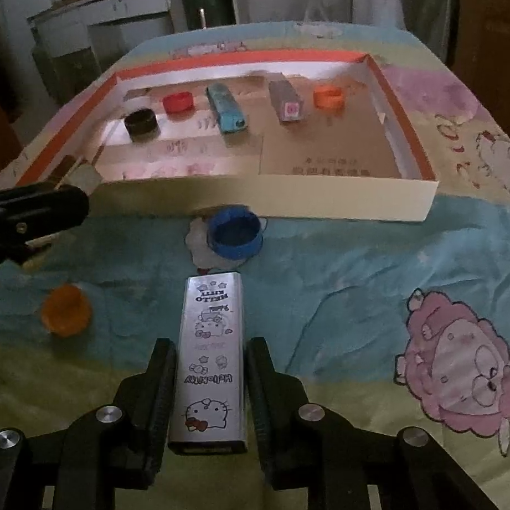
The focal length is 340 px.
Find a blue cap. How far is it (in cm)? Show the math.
Location: (236, 228)
Opposite edges: (207, 232), (262, 232)
Size in pixels = 262 − 207 = 55 px
Actual size ≈ 3.1 cm
Depth = focal length × actual size ÷ size in pixels = 340 × 3.1 ÷ 55 = 19.2 cm
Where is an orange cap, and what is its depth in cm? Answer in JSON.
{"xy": [67, 311], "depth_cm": 18.0}
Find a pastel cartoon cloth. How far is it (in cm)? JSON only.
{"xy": [356, 306], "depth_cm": 16.1}
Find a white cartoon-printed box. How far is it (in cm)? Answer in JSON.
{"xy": [208, 406], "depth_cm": 10.2}
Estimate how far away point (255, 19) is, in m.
1.671
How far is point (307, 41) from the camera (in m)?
0.427
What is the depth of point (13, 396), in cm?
16.1
